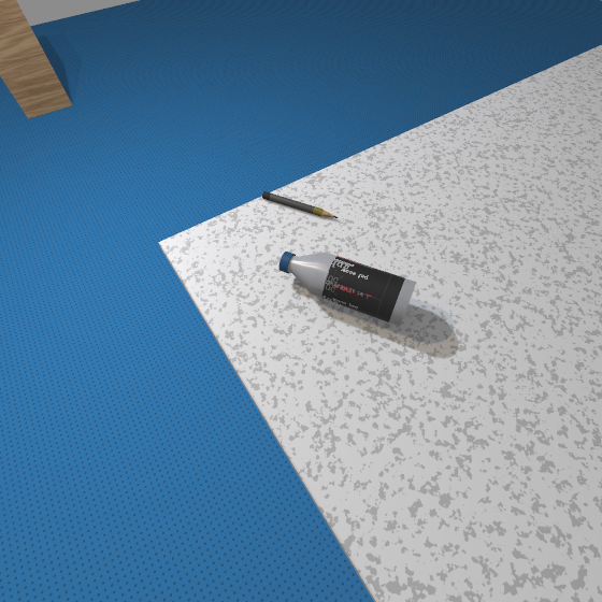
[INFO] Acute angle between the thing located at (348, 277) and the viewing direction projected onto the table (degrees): 64
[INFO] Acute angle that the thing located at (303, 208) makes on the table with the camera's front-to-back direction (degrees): 63
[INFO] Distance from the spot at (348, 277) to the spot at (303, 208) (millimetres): 208
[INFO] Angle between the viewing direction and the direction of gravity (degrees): 34
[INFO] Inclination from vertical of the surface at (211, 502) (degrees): 90
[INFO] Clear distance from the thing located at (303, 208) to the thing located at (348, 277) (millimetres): 115
